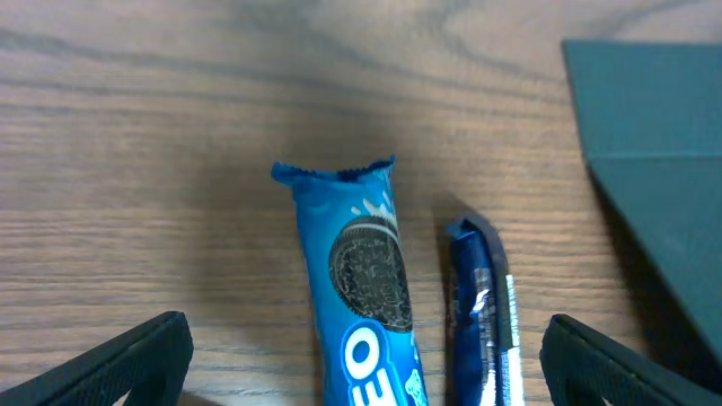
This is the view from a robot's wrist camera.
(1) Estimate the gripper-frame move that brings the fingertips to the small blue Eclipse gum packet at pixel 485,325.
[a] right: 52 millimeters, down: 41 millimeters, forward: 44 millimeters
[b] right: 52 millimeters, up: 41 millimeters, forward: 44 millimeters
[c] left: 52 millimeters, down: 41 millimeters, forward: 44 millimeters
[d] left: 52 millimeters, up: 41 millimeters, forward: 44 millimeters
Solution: a
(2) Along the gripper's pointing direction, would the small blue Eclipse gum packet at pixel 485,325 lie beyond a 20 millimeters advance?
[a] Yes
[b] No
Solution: a
